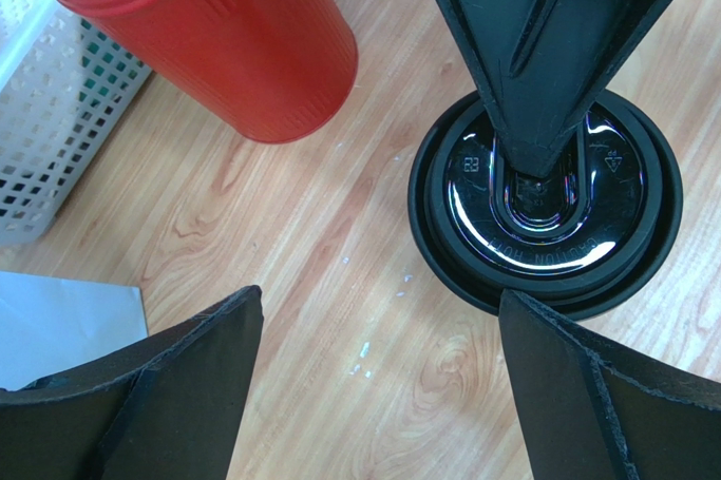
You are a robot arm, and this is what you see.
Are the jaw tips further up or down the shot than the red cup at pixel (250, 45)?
In the shot, the jaw tips appear further down.
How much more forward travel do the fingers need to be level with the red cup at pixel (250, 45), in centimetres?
13.2 cm in the pointing direction.
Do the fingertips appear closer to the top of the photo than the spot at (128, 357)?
Yes.
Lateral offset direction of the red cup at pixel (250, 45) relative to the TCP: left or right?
Confirmed: left.
